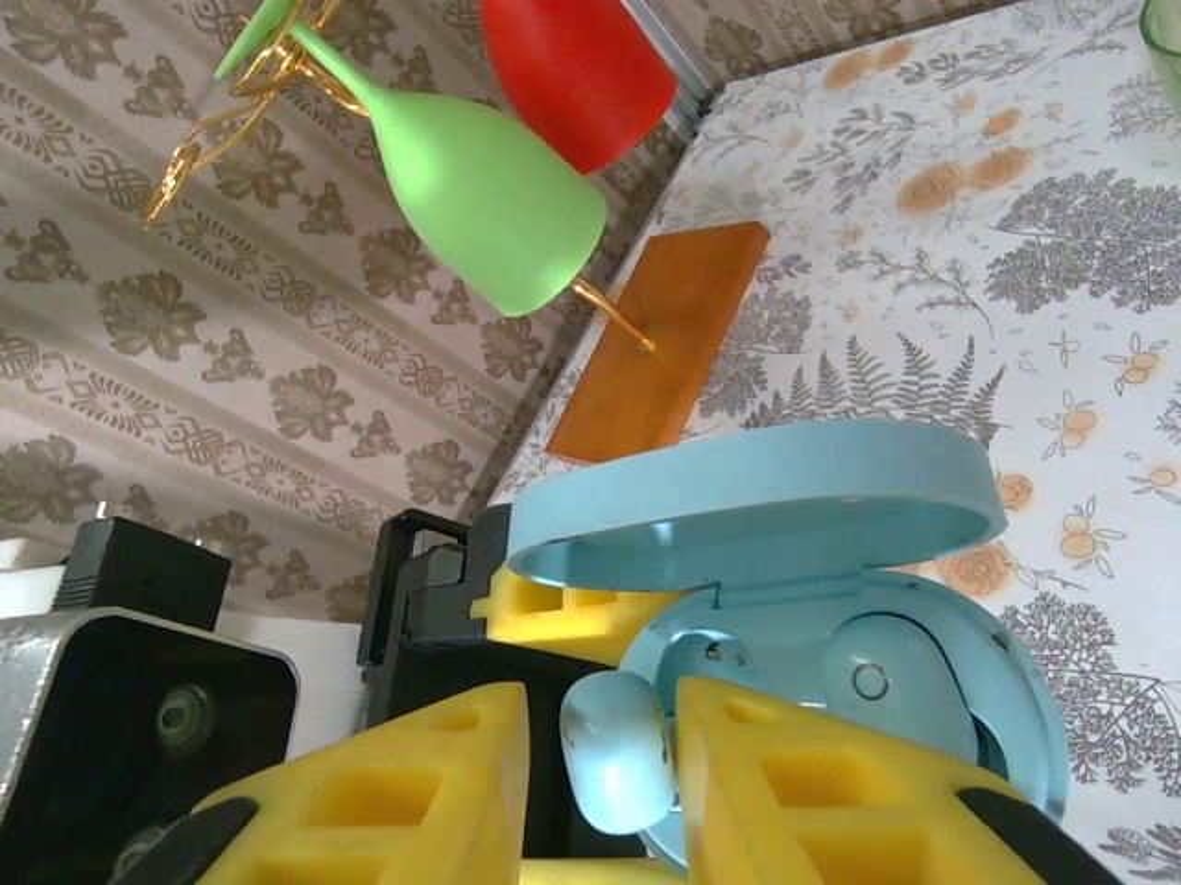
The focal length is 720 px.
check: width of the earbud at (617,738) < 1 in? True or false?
True.

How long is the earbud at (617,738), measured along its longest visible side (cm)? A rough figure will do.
Around 2 cm.

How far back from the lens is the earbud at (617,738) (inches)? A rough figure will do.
Around 4 in.

